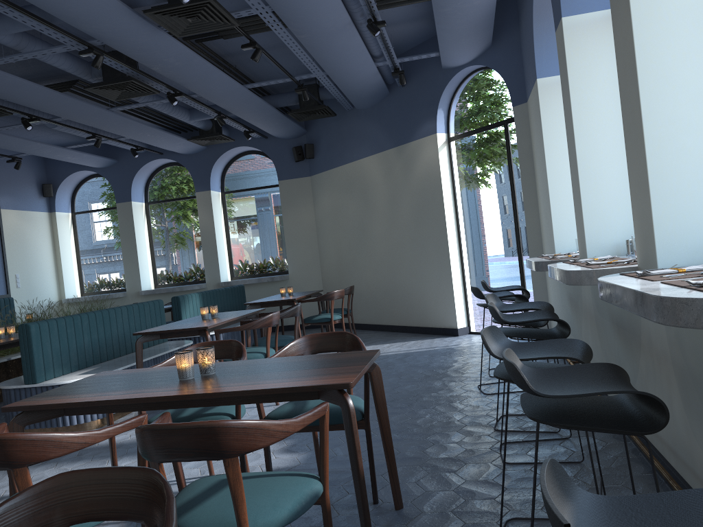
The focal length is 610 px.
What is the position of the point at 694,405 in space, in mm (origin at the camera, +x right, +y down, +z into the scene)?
(1333, 551, 2366)

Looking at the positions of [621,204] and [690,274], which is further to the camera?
[621,204]

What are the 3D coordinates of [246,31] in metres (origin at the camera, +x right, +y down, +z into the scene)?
(-1.17, -2.59, 6.79)

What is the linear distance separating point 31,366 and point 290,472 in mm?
3708

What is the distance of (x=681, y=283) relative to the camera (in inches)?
73.9

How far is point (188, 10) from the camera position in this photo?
16.5ft

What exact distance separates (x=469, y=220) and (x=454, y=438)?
4.53 m

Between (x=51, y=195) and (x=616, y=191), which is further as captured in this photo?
(x=51, y=195)

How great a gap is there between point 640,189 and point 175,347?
499 cm

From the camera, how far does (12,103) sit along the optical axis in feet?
26.1

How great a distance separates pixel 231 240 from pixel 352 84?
4.80 meters

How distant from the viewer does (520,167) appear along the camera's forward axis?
22.6 ft

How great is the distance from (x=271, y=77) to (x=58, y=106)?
2915mm

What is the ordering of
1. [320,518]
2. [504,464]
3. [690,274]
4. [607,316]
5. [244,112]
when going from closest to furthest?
[690,274]
[504,464]
[320,518]
[607,316]
[244,112]

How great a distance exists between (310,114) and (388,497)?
23.1 ft

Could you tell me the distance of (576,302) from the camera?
4891 millimetres

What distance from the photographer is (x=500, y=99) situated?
731 cm

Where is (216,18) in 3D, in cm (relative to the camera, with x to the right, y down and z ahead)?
(-116, -211, 524)

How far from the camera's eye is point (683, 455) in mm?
2570

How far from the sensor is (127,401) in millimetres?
2325

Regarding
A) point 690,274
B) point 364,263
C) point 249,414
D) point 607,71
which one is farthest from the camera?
point 364,263

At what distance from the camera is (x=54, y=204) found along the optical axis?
11710 mm

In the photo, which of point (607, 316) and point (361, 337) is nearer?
point (607, 316)
